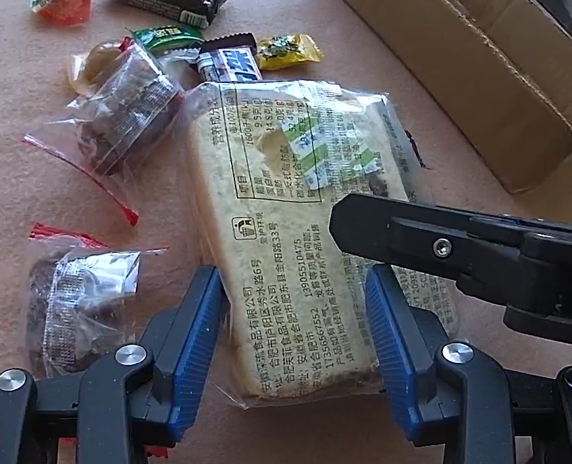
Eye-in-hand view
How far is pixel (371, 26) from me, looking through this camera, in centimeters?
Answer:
27.6cm
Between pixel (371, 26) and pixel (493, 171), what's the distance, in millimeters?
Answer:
139mm
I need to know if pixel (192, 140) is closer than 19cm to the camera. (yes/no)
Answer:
yes
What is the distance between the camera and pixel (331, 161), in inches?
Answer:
5.4in
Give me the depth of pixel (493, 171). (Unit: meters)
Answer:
0.240m
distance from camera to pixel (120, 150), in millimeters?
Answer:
145mm
